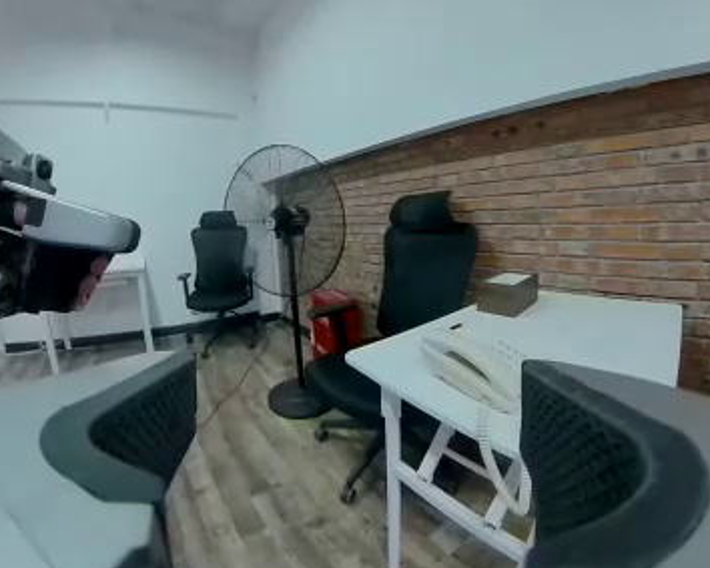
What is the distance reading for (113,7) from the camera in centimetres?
169.9

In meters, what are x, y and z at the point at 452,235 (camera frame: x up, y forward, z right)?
(0.195, 1.253, 0.413)

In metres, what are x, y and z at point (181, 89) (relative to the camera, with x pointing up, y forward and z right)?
(1.820, 2.335, -1.724)

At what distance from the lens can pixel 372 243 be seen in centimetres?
185.0

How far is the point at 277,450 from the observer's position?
1.407 m

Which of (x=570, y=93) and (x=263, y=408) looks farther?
(x=263, y=408)

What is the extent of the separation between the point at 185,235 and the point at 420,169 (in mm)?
2309

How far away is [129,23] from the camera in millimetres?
1849

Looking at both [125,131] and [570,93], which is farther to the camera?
[125,131]

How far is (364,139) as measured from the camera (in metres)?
1.545

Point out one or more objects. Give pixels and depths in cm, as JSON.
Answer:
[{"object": "telephone", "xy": [478, 366], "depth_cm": 49.4}, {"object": "small box", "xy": [508, 296], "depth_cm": 85.3}]

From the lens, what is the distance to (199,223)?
2.676 metres

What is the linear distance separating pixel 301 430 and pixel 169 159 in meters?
2.552

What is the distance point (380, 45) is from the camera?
1.292 meters

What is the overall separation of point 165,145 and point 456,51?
265.6cm

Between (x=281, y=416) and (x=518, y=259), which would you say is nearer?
(x=518, y=259)

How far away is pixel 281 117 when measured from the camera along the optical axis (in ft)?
7.569

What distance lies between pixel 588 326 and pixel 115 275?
2723 mm
